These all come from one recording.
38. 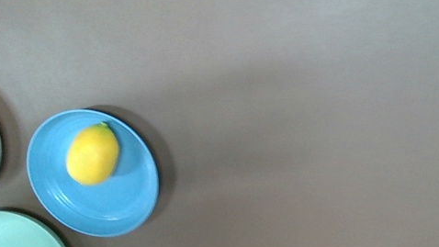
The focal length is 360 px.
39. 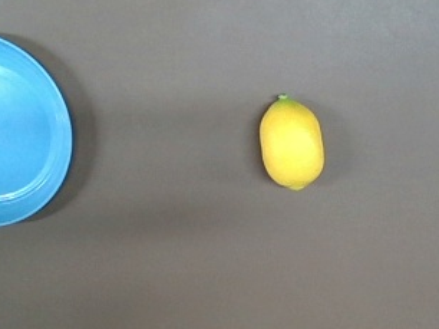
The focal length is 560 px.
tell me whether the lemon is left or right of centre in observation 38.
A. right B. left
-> B. left
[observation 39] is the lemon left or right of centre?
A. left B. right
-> B. right
